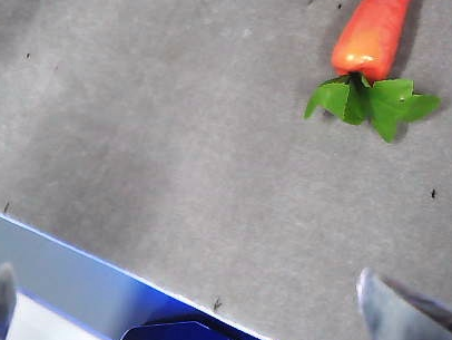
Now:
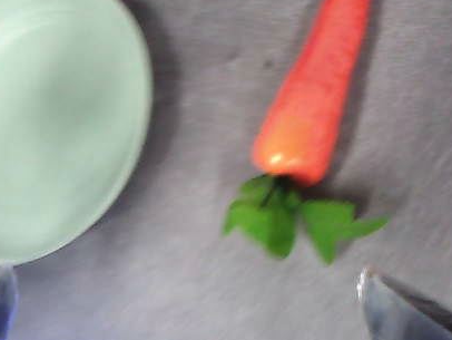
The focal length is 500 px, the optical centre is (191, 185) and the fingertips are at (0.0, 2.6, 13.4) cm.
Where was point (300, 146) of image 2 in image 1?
[370, 48]
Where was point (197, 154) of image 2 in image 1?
[279, 73]
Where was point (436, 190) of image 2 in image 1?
out of view
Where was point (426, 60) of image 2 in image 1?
out of view
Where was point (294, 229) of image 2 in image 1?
[362, 113]
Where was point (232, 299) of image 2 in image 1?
[306, 176]
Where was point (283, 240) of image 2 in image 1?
[354, 118]
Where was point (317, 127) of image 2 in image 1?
[384, 34]
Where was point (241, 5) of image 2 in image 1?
out of view
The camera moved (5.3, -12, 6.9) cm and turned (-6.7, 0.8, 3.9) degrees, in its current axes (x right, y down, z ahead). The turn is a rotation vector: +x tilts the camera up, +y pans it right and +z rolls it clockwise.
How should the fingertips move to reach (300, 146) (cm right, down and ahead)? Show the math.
In image 1: (370, 48)
Lens distortion: small
Without the rotation = (370, 48) rotated by (6.7, -0.8, -3.9) degrees = (357, -29)
Parallax in y = -29 − 146 = -175 px
Pixels from centre = -29 − 185 = -214 px
Depth = (focal length × move down − pixels from centre × move ahead) / parallax = (500 × (-12) − (-214) × 6.9) / (-175) = (-6000 − (-1476.6)) / (-175) = -4523.4 / (-175) = 25.8 cm
Right of the camera = (x − centre x) × depth / focal length = (300 − 191) × 25.8 / 500 = 5.6 cm
Down from the camera = (y − centre y) × depth / focal length = (146 − 185) × 25.8 / 500 = -2.0 cm
Offset = (right, down, depth) − fingertips = (5.6, -2.0, 25.8) − (0.0, 2.6, 13.4) = (5.6, -4.6, 12.4) cm
Between the fingers? no
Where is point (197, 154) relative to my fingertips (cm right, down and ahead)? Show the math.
In image 1: (279, 73)
Lens distortion: small
Without the rotation = (279, 73) rotated by (6.7, -0.8, -3.9) degrees = (265, 4)
Parallax in y = 4 − 154 = -150 px
Pixels from centre = 4 − 185 = -181 px
Depth = (focal length × move down − pixels from centre × move ahead) / parallax = (500 × (-12) − (-181) × 6.9) / (-150) = (-6000 − (-1248.9)) / (-150) = -4751.1 / (-150) = 31.7 cm
Right of the camera = (x − centre x) × depth / focal length = (197 − 191) × 31.7 / 500 = 0.4 cm
Down from the camera = (y − centre y) × depth / focal length = (154 − 185) × 31.7 / 500 = -2.0 cm
Offset = (right, down, depth) − fingertips = (0.4, -2.0, 31.7) − (0.0, 2.6, 13.4) = (0.4, -4.6, 18.3) cm
Between the fingers? no
